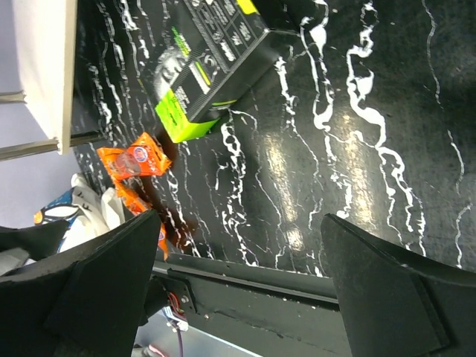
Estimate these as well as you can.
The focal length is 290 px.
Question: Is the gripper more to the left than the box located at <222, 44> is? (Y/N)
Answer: N

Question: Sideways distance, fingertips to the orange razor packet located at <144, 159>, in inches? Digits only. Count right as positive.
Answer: -6.0

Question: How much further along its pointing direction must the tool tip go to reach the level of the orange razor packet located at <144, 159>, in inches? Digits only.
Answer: 9.8

